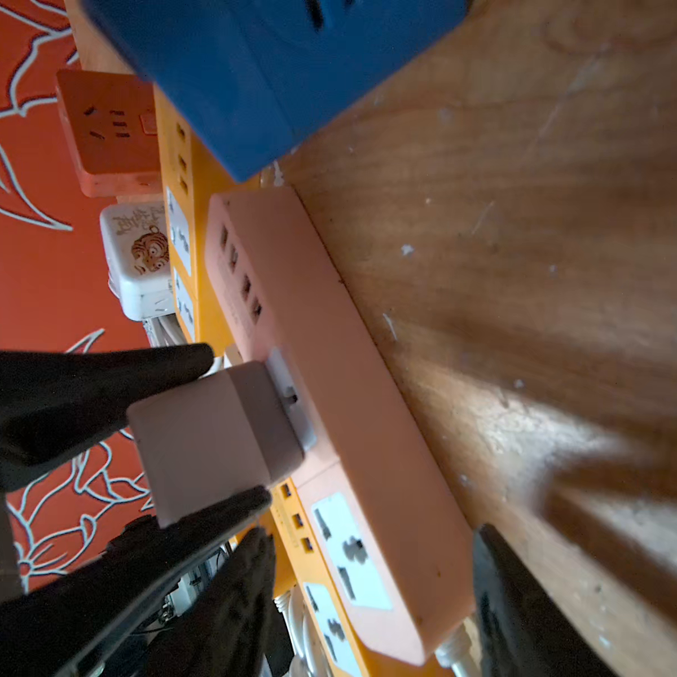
In gripper-forward terms, how far away is the pink power strip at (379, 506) from the tips? No need to be exact. Tell me briefly. Answer: Looks like 15mm.
